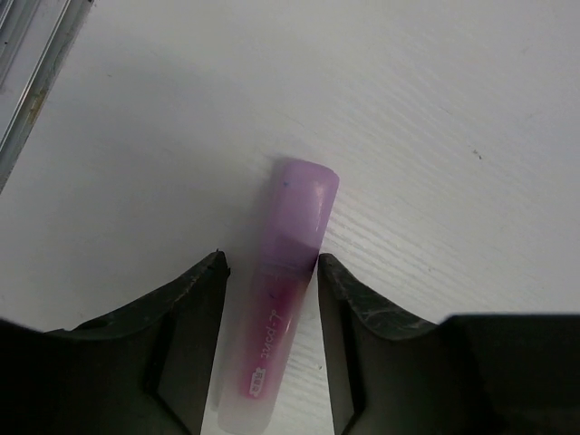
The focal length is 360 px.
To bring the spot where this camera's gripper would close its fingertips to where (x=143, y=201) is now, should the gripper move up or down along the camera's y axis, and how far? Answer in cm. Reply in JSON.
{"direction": "up", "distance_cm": 2.4}

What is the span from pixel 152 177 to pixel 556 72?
0.186 metres

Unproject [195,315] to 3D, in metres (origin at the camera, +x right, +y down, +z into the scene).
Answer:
(-0.026, 0.028, 0.103)

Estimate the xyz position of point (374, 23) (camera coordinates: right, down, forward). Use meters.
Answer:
(0.038, -0.082, 0.147)

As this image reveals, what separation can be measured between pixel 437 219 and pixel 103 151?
0.144 meters

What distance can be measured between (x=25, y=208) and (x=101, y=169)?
0.032 m

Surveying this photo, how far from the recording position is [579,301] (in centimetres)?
18.0

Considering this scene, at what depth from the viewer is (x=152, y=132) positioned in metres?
0.139

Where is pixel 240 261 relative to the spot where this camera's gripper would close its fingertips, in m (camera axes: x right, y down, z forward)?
(-0.013, 0.000, 0.000)

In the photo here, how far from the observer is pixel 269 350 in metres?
0.149

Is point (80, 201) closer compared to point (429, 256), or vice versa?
point (80, 201)

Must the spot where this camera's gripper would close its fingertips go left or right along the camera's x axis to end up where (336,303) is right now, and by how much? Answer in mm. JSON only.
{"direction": "right", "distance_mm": 19}

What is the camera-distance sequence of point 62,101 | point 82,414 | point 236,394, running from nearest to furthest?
point 82,414
point 62,101
point 236,394

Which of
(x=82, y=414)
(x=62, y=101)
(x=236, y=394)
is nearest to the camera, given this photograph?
(x=82, y=414)

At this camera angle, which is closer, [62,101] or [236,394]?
[62,101]

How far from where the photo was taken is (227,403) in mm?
156

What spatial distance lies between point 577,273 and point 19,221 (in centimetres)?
25.5

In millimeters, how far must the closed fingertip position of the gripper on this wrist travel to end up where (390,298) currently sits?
59

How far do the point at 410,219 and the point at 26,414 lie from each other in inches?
5.85

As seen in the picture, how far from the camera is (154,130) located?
13.9cm

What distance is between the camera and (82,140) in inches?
5.33

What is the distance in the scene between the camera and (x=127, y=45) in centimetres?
13.4

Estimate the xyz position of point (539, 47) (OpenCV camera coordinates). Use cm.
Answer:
(11.6, -7.8, 15.9)

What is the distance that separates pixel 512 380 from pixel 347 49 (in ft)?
0.472

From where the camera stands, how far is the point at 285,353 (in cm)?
15.2

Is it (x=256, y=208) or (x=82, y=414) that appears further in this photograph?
(x=256, y=208)

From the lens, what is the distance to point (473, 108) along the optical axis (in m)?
0.158
